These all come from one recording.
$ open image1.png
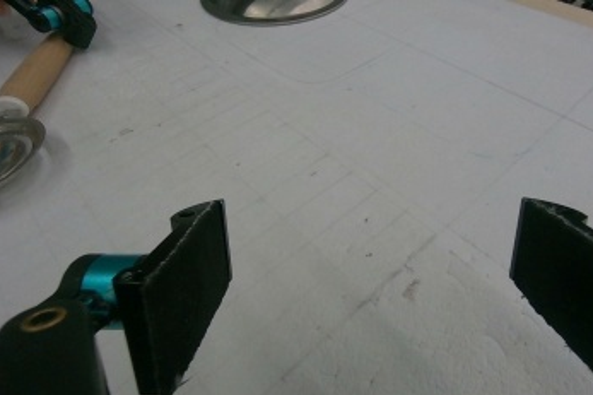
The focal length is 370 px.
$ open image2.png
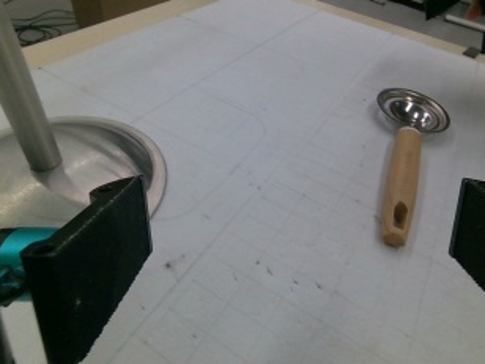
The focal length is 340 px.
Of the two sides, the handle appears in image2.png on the right.
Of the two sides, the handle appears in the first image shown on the left.
